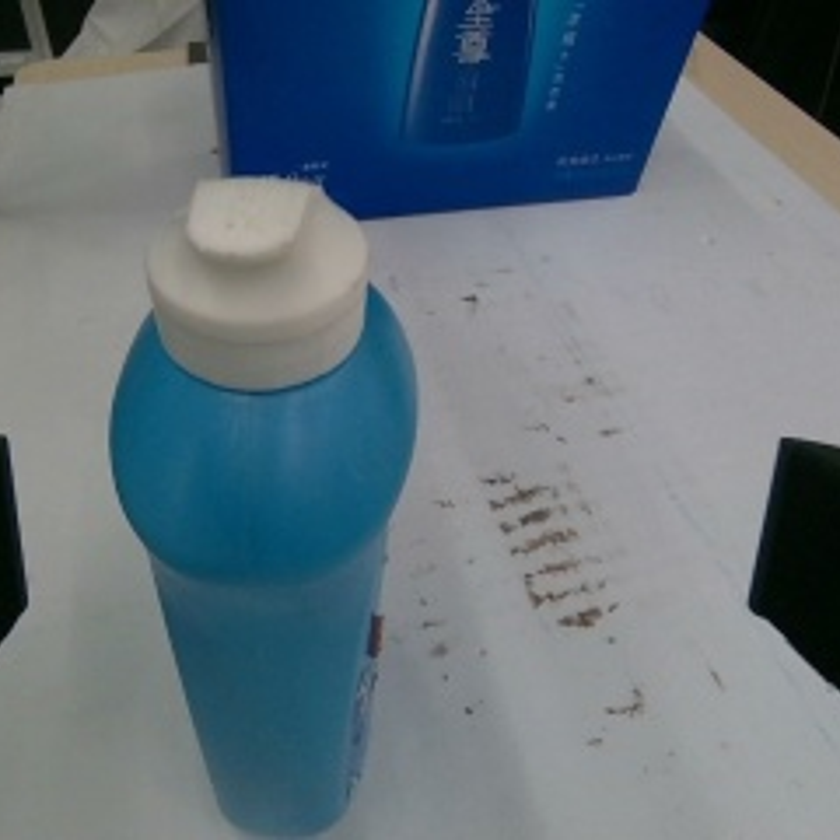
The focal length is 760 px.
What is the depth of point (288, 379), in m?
0.108
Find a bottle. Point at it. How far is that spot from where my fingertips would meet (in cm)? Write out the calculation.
Where the fingertips would meet: at (374, 463), depth ≈ 11.2 cm
Bottle: at (271, 526), depth ≈ 11.1 cm
Ahead = object depth - fingertip depth = 11.1 - 11.2 = -0.1 cm
Right of the fingertips ≈ -1.5 cm
Down from the fingertips ≈ 0.9 cm
Straight-line distance = √(ahead² + right² + down²) = √((-0.1)² + (-1.5)² + 0.9²) = 1.8 cm
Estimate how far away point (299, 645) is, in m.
0.135
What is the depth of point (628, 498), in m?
0.311
